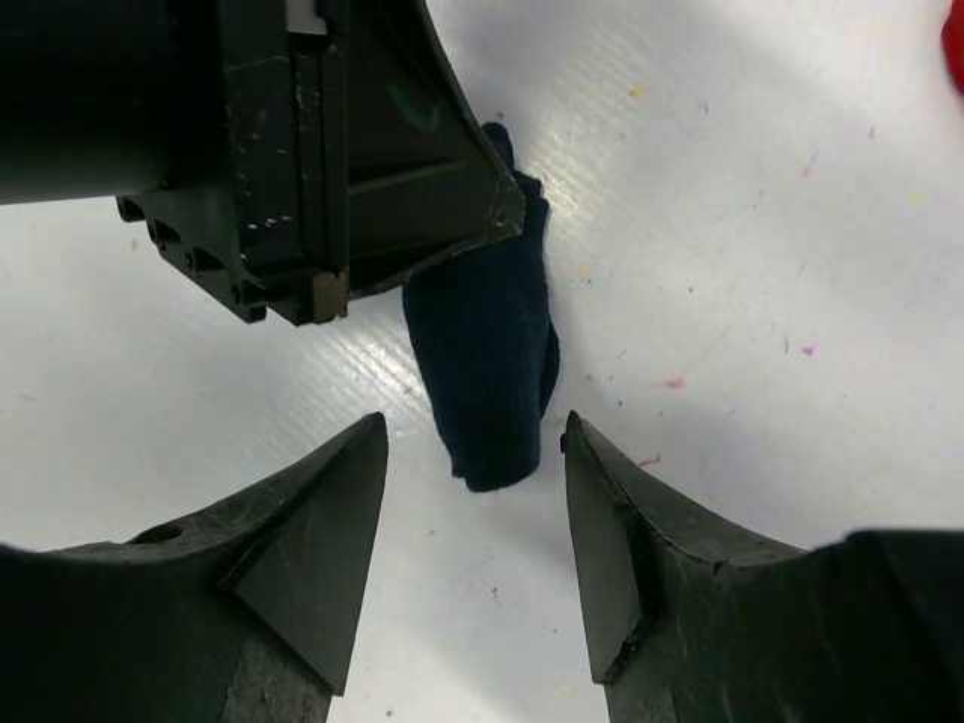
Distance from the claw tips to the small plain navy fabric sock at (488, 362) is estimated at 3 cm.
